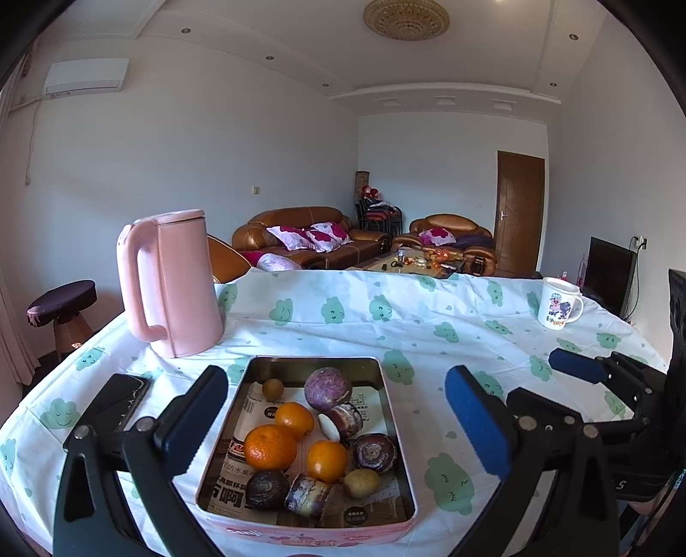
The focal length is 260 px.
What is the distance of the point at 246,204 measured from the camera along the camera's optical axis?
107.63 inches

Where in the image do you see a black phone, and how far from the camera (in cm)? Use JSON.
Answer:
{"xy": [122, 396], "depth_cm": 23.0}

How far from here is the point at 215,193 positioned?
7.758 feet

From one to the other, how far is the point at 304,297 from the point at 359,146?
16.168 feet

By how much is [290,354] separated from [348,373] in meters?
0.098

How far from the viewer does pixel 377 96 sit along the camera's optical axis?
331.5 centimetres

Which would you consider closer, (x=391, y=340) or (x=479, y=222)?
(x=391, y=340)

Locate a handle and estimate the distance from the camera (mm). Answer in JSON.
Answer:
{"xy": [130, 285], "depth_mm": 251}

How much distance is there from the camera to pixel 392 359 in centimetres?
36.1

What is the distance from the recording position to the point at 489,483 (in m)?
0.159

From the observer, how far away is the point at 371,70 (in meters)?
2.584

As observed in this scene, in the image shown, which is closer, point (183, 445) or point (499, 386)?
point (183, 445)

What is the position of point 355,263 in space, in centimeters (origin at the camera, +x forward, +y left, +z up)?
(295.8, -22.0, 33.9)

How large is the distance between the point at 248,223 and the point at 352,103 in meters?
2.957

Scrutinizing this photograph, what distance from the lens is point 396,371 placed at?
1.108 ft

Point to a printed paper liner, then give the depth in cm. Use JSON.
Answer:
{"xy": [227, 497], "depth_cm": 15.1}

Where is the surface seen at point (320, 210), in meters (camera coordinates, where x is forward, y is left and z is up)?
(3.553, 0.208, 1.165)

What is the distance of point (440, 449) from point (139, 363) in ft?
1.384

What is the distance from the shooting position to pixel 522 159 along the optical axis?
3103 millimetres

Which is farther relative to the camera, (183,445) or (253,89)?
(253,89)
